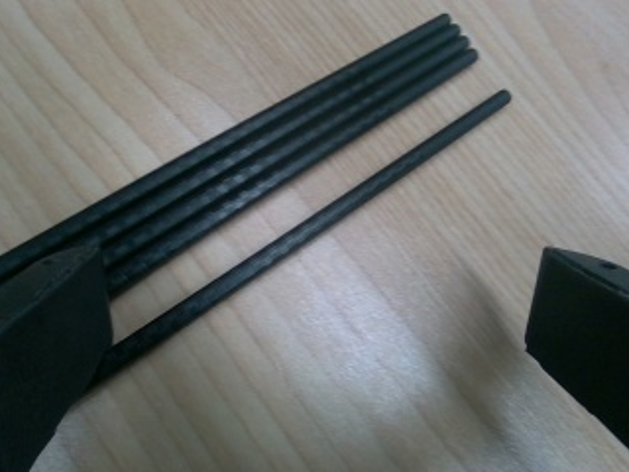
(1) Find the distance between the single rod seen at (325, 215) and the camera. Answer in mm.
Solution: 106 millimeters
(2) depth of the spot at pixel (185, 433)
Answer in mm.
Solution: 87 millimeters
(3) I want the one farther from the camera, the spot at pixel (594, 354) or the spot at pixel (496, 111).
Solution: the spot at pixel (496, 111)
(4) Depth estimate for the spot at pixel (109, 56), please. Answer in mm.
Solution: 115 millimeters
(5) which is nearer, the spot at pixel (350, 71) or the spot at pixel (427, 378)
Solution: the spot at pixel (427, 378)
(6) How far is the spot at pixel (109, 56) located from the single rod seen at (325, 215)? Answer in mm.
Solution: 76 millimeters
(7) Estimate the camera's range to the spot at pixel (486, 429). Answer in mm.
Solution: 97 millimeters
